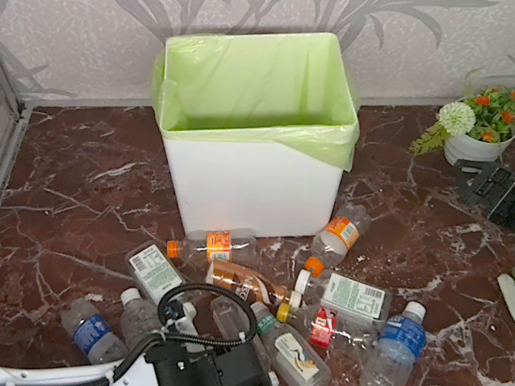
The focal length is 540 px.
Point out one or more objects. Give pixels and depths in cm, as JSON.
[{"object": "white bin with green liner", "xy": [260, 131], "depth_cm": 76.6}]
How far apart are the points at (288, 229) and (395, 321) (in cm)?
24.6
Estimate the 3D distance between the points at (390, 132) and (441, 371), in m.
0.519
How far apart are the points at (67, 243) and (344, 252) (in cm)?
51.5
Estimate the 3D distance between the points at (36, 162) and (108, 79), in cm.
24.7
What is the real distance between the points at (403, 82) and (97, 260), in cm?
78.4
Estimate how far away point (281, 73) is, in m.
0.962
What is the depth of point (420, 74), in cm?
124.5
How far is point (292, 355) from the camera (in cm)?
81.5
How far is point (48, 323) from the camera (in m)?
0.911
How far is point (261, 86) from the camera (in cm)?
98.7
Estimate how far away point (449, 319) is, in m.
0.917
